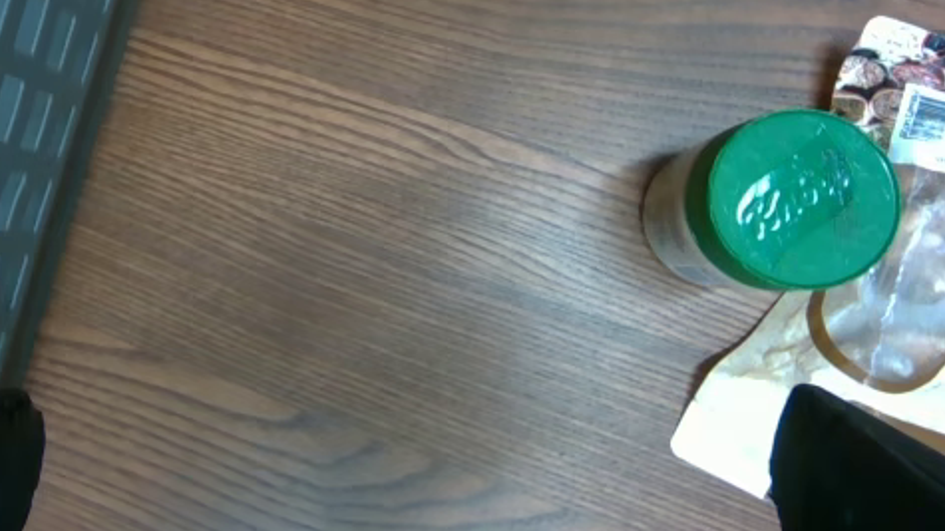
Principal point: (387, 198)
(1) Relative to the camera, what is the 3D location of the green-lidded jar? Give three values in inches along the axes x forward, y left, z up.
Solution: (8.9, -5.4, -0.2)
